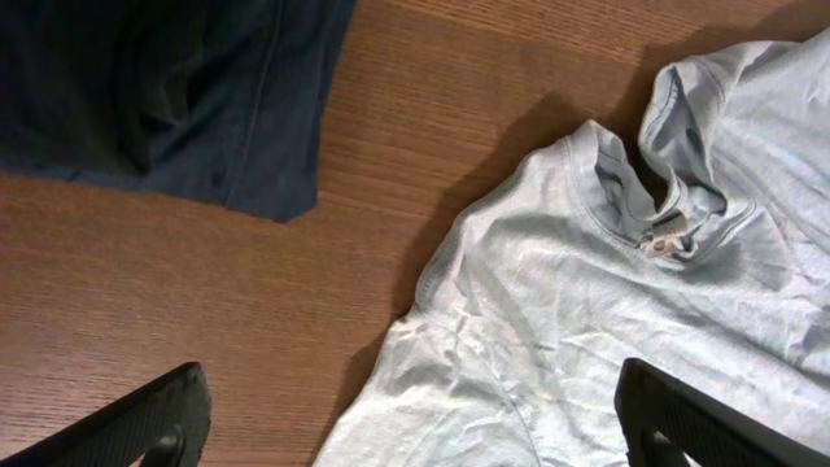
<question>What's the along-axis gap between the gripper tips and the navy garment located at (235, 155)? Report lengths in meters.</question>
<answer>0.093 m ahead.</answer>
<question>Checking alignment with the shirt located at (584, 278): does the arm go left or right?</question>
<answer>Confirmed: right.</answer>
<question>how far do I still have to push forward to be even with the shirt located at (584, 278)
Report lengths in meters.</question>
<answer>0.138 m.</answer>
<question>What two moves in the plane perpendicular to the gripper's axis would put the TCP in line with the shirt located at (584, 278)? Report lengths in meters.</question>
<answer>Move 0.098 m right and 0.058 m down.</answer>
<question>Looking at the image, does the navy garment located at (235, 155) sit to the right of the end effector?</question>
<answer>Nope.</answer>
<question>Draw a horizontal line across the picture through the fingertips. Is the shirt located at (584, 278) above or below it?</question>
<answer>The shirt located at (584, 278) appears above the fingertips in the picture.</answer>
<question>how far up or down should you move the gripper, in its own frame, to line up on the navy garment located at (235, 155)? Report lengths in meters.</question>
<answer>You'd move 0.027 m up.</answer>
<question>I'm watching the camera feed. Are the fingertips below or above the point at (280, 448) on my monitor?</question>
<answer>The fingertips appear above the point at (280, 448) in the photo.</answer>
